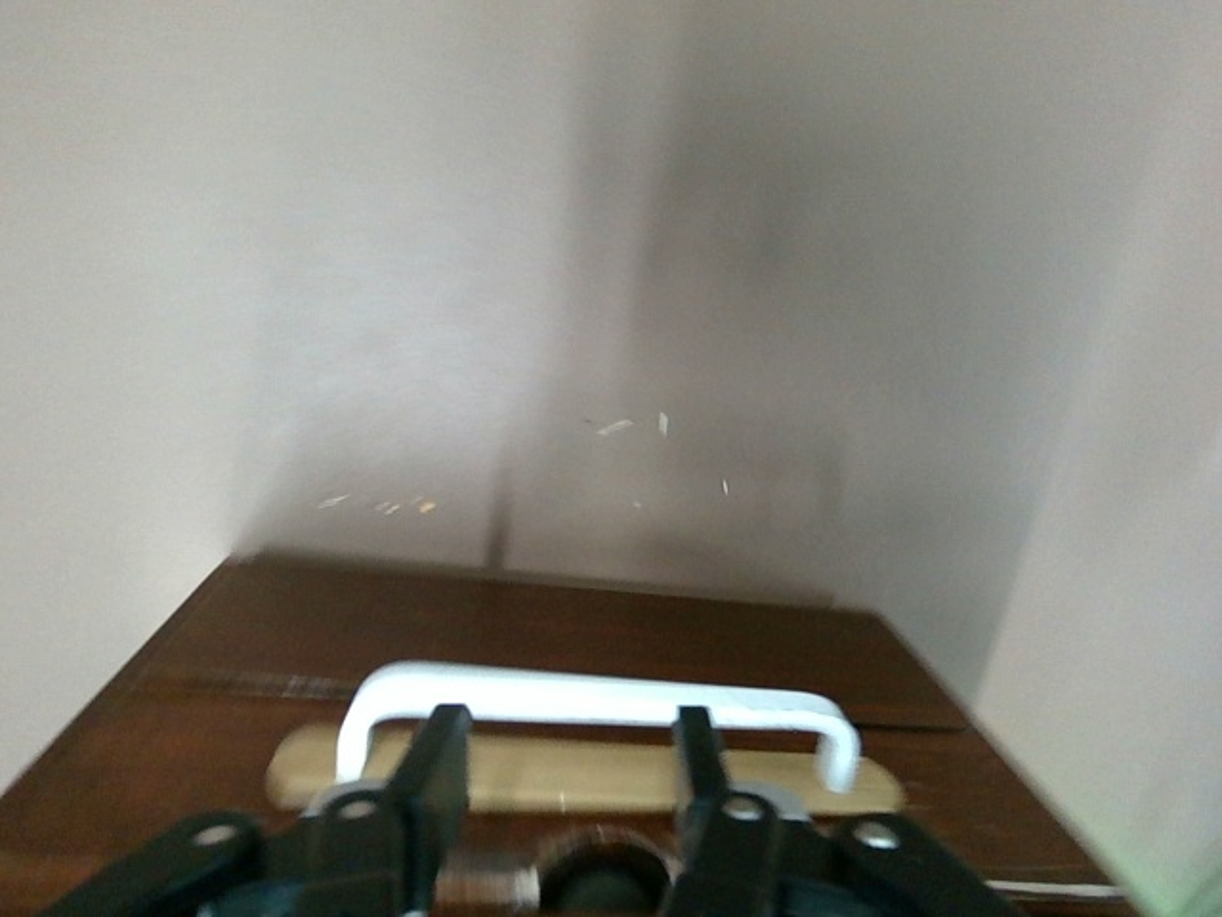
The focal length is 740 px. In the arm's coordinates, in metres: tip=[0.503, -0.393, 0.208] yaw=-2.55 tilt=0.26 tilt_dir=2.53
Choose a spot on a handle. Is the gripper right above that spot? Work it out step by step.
Handle: at (592, 696)
Going straight down, the gripper lands at: (553, 452)
Offset right in the picture ≈ 0.008 m
Offset up in the picture ≈ -0.028 m
Picture right, in the arm's axes = (cos(yaw), sin(yaw)) = (cos(-2.55), sin(-2.55)) = (-0.830, -0.558)
Picture up, in the arm's axes = (-sin(yaw), cos(yaw)) = (0.558, -0.830)
Move = offset right · picture right + offset up · picture up = 0.008 · (-0.830, -0.558) + (-0.028) · (0.558, -0.830) = (-0.022, 0.019) m
Target = tip + move = (0.503, -0.393) + (-0.022, 0.019) = (0.481, -0.374) m
Distance to move = √((-0.022)² + 0.019²) = 0.029 m
Lined up (within 0.02 m)? 0.029 ≥ 0.02, so no
